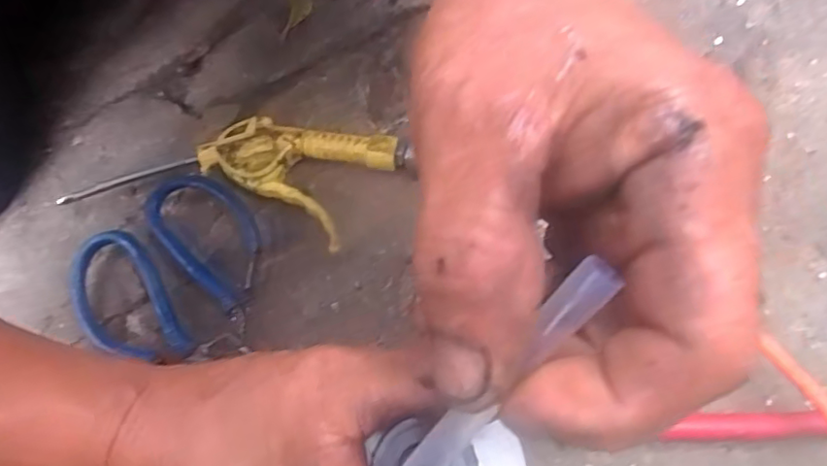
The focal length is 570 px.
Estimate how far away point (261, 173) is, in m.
0.370
